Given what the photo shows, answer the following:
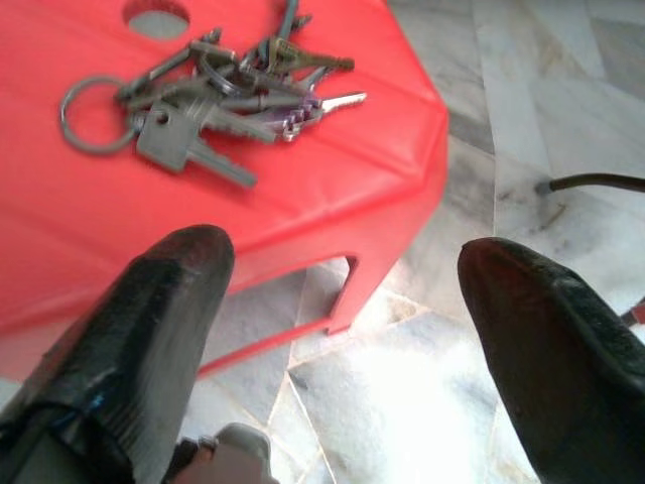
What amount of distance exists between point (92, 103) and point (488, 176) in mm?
732

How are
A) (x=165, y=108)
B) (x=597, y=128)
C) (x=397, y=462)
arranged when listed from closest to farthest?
(x=165, y=108) → (x=397, y=462) → (x=597, y=128)

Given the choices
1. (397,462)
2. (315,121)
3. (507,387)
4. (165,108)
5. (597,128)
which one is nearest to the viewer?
(507,387)

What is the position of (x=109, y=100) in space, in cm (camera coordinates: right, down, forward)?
(-9.4, -6.2, 17.9)

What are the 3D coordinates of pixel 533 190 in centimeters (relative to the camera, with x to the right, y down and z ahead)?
(41.2, -9.7, 78.1)

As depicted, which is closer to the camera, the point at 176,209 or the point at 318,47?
the point at 176,209

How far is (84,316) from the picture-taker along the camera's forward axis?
0.059 meters

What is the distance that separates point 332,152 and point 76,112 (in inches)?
4.46

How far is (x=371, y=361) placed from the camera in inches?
24.03

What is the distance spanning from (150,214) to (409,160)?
0.125 metres

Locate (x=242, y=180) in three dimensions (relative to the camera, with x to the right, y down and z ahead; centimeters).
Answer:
(-3.3, -2.5, 17.0)

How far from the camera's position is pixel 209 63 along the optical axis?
18.3 centimetres

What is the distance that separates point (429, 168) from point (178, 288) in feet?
0.572

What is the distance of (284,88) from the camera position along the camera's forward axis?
18.7 centimetres

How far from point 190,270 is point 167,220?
4.09 inches

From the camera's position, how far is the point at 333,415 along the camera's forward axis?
0.575 meters

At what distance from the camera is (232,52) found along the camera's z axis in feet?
0.591

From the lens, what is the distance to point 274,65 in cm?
19.0

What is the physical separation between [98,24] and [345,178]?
0.457 feet

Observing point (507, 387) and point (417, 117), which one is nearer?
point (507, 387)

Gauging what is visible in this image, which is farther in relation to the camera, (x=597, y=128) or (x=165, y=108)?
(x=597, y=128)

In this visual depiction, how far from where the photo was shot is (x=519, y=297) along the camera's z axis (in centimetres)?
7.4

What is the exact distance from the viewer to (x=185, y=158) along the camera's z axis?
0.541 ft
